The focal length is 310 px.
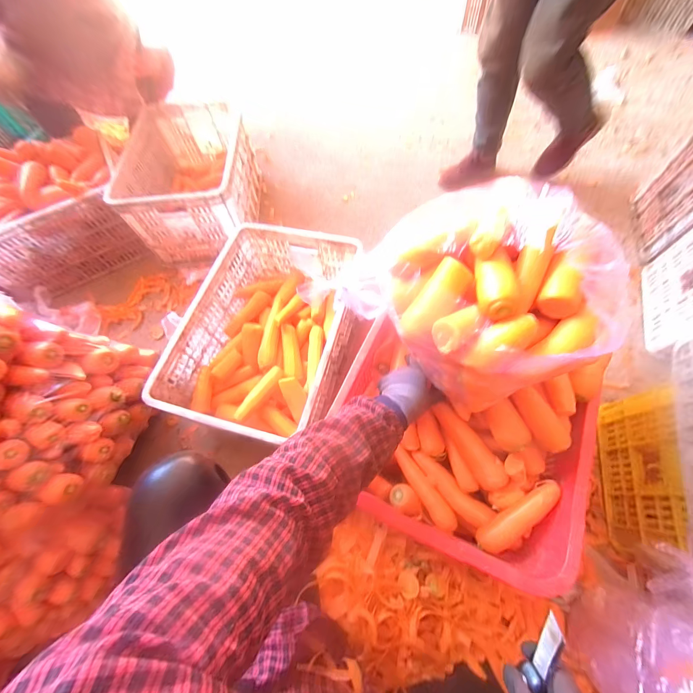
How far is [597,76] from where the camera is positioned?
1521 mm

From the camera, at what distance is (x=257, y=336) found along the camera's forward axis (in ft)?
2.586

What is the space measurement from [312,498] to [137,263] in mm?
1260

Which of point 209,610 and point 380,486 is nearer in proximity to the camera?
point 209,610

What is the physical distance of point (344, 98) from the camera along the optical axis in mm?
1675

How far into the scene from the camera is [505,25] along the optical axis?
2.743ft

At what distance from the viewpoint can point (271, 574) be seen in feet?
0.822

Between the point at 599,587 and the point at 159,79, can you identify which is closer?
the point at 599,587

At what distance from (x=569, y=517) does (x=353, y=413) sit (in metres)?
0.378

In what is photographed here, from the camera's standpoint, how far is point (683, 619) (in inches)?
17.38

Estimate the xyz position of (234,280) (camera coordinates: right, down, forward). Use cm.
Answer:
(-31.1, -18.4, 84.9)

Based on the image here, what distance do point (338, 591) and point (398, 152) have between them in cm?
156.3

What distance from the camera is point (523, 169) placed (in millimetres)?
1254

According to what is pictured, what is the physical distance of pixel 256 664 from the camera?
35.9 cm

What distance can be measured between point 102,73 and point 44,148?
0.335m

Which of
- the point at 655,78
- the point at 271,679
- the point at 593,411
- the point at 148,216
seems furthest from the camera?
the point at 655,78

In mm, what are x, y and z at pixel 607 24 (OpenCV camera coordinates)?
(1455, -1793, 1704)

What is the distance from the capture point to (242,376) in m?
0.781

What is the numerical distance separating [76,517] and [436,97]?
226.3cm

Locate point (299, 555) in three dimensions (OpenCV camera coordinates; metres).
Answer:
(-0.044, 0.195, 0.285)

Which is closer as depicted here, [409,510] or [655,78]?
[409,510]

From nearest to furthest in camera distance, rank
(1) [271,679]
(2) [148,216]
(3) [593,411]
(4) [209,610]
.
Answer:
(4) [209,610] < (1) [271,679] < (3) [593,411] < (2) [148,216]

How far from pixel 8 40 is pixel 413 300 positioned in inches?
61.12
